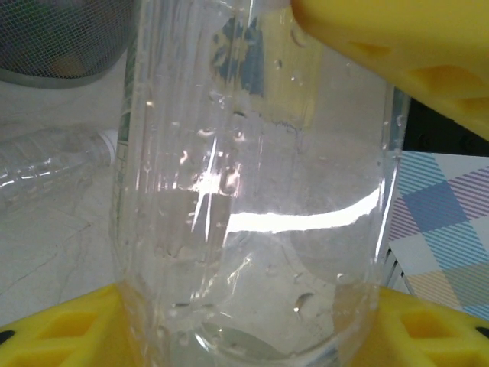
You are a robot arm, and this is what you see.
Based on this wrist cam shot, is the white cap @ (109,135) left of where the TCP is now? Reply YES or NO.
Answer: YES
How far away from the viewer does the white cap @ (109,135) sit, in cm?
Answer: Roughly 26.6 cm from the viewpoint.
